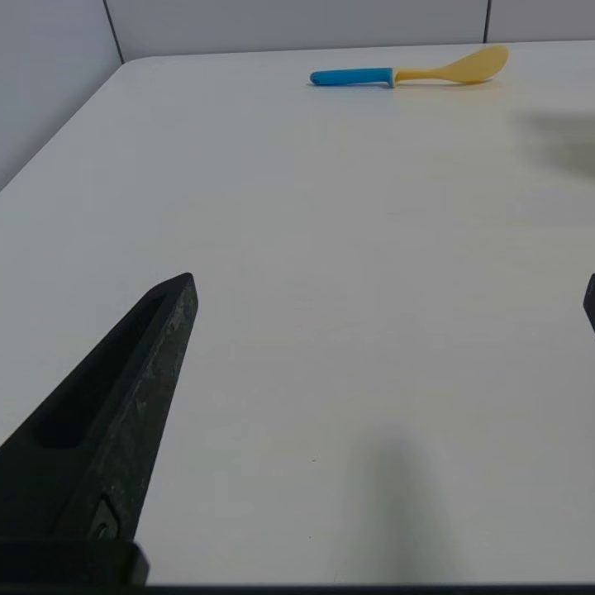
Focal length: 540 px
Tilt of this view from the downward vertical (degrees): 49 degrees
